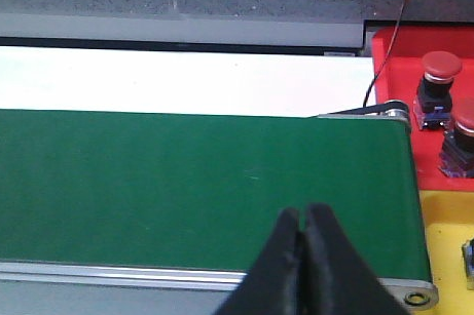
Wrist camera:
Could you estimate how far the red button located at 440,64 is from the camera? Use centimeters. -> 47.1 centimeters
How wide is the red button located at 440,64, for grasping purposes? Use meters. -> 0.034 meters
